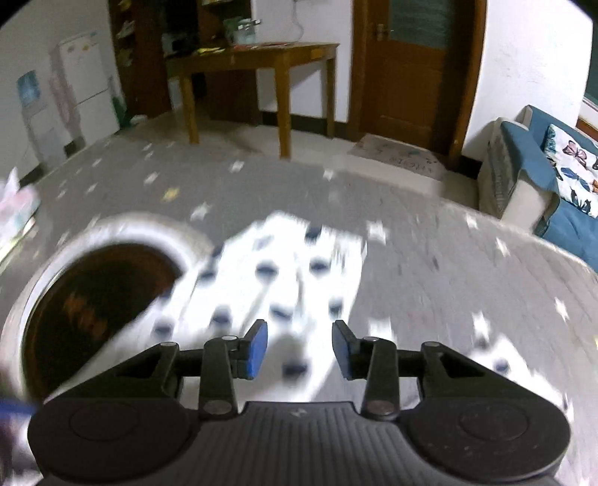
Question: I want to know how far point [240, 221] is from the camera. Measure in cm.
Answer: It's 30.6 centimetres away.

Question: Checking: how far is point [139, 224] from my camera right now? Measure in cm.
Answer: Its depth is about 31.4 centimetres.

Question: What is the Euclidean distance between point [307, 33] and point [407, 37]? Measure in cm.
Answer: About 71.6 centimetres, straight-line.

